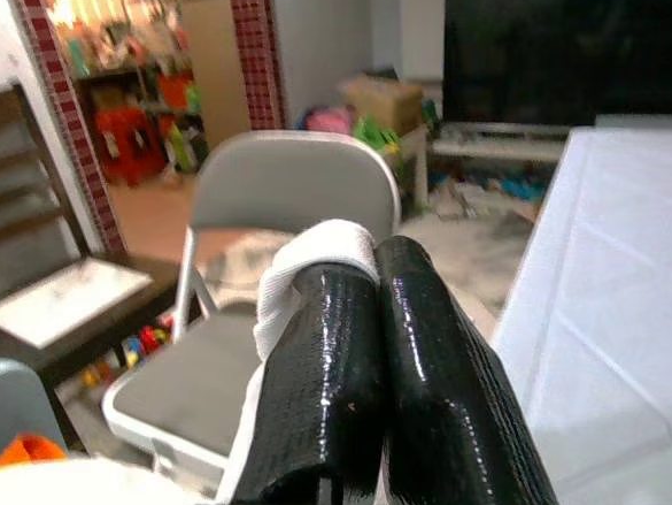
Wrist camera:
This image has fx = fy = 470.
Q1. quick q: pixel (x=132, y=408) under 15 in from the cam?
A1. no

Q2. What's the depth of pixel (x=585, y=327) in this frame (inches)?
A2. 12.3 in

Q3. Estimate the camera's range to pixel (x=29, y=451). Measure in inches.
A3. 17.2 in

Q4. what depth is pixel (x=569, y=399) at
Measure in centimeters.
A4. 26.0 cm

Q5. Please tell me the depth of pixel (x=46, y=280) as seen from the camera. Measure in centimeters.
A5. 109.7 cm

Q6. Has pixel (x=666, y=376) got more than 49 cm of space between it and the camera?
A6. no

